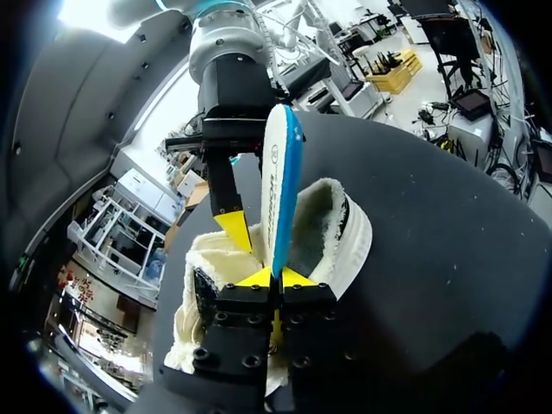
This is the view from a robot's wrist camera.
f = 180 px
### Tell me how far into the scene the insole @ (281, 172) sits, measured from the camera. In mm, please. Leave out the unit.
87

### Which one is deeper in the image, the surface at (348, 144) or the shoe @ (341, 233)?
surface at (348, 144)

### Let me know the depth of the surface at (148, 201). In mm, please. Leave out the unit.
3290

